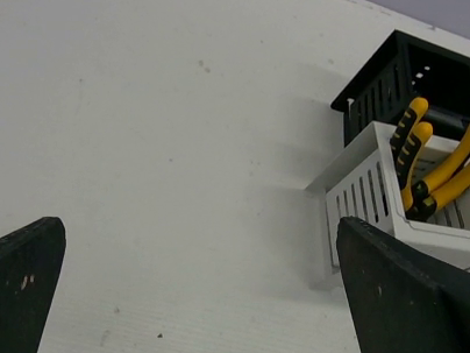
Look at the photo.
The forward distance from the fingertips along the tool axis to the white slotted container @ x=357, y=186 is 16 cm.
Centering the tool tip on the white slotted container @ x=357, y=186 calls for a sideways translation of 13 cm to the right.
